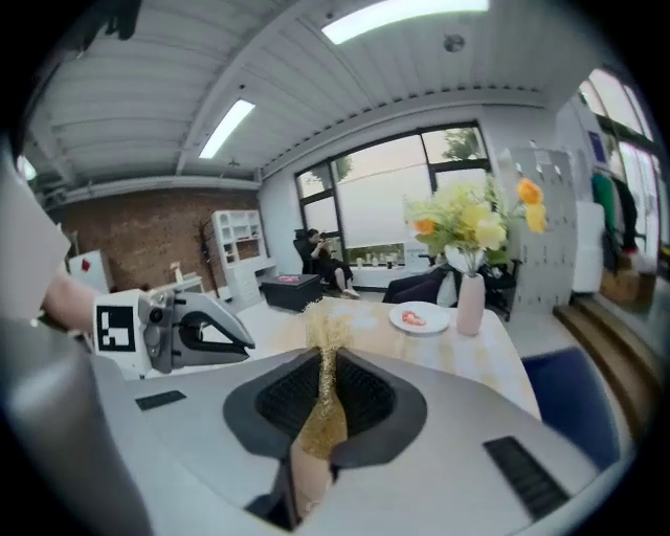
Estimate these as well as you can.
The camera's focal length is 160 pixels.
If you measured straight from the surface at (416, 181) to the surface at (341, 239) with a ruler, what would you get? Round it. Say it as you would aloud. five feet
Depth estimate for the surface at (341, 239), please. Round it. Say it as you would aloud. ten feet
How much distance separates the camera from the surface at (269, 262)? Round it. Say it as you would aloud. eleven feet
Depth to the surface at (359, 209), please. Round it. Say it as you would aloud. nine feet
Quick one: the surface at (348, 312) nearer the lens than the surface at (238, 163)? yep
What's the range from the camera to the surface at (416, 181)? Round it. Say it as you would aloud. seven feet
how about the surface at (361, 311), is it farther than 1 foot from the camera yep
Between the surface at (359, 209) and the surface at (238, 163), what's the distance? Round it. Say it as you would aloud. eight feet
